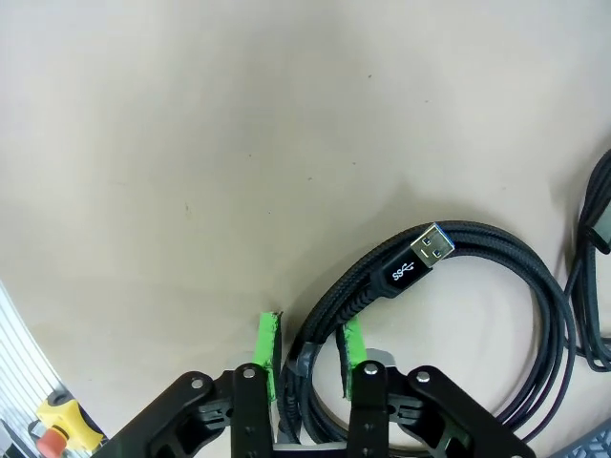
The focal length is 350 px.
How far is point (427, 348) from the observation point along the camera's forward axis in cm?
16.6

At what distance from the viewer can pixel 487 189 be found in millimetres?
142

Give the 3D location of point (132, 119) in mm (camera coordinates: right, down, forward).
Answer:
(-80, -53, 139)

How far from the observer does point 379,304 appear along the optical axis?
16.0 centimetres

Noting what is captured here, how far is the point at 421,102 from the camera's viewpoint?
13.3 cm

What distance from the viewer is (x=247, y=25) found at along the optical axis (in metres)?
0.13

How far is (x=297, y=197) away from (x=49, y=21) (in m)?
0.17

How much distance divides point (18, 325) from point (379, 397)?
500 millimetres

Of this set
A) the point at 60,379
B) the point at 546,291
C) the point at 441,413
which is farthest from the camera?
the point at 60,379

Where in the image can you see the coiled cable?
(496, 248)

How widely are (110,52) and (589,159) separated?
0.807ft

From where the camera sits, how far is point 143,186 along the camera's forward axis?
148mm

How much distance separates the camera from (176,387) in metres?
0.09

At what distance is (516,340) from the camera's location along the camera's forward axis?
0.17m

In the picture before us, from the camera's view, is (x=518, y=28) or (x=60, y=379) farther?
(x=60, y=379)

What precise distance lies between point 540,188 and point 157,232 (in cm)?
18.7

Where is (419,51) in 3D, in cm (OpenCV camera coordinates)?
(4.8, -7.8, 12.7)
